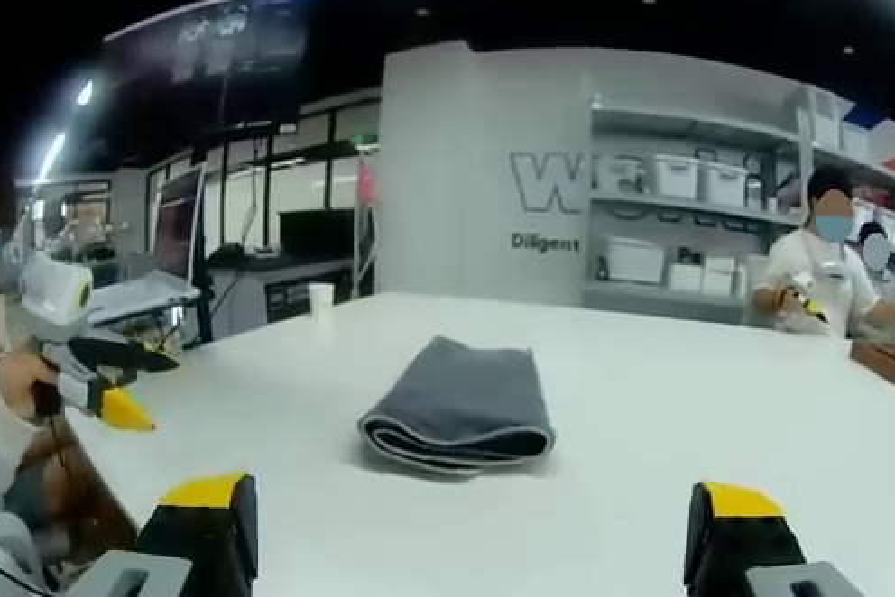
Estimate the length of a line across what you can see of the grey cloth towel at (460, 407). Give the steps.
Physical size ≈ 18.9 cm
Edges: (387, 396), (548, 422)
Apparent size = sqrt((548 - 387)^2 + (422 - 396)^2) = 163 px
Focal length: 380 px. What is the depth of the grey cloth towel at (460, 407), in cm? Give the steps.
Distance = focal length * physical size / apparent size = 380 * 18.9 / 163 = 44.1 cm
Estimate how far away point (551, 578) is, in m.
0.226
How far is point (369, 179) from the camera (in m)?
2.824
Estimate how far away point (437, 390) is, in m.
0.476
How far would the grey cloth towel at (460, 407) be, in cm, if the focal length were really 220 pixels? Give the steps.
Distance = focal length * physical size / apparent size = 220 * 18.9 / 163 = 25.5 cm
